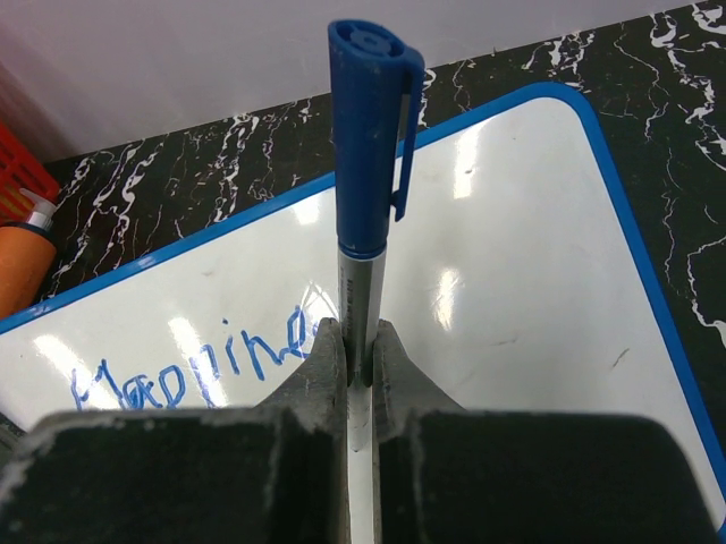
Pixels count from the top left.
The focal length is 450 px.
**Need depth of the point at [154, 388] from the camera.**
197 millimeters.

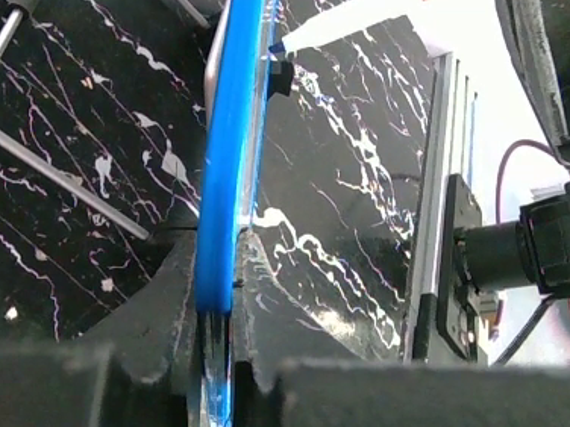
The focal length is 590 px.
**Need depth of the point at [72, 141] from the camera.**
263 millimeters.

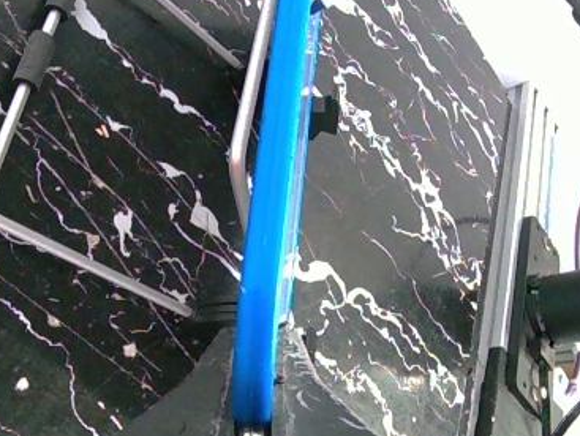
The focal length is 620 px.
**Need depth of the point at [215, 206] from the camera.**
317 millimeters.

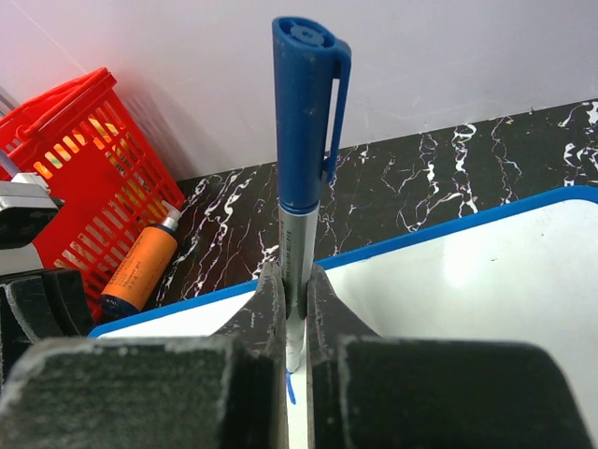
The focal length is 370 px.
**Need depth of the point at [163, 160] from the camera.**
699 millimeters.

